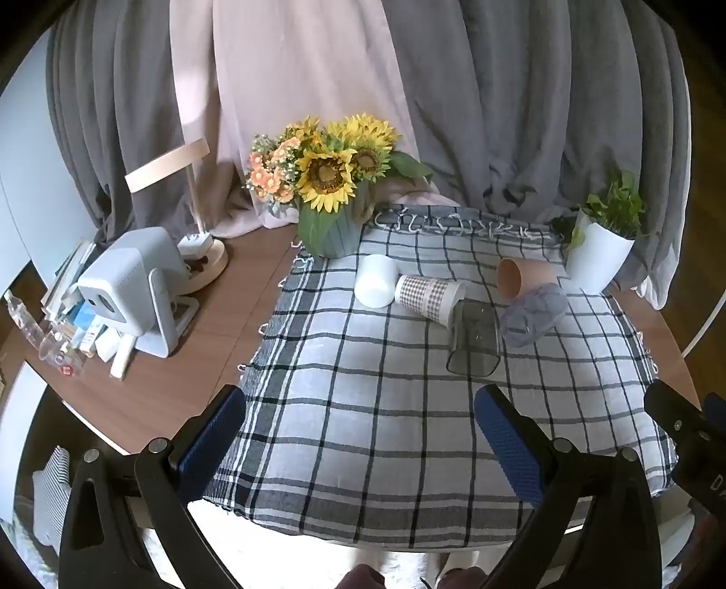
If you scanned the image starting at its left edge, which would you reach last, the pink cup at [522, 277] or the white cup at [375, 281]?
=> the pink cup
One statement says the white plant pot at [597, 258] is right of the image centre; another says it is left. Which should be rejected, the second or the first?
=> the second
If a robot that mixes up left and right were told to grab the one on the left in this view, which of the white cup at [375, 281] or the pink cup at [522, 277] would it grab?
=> the pink cup
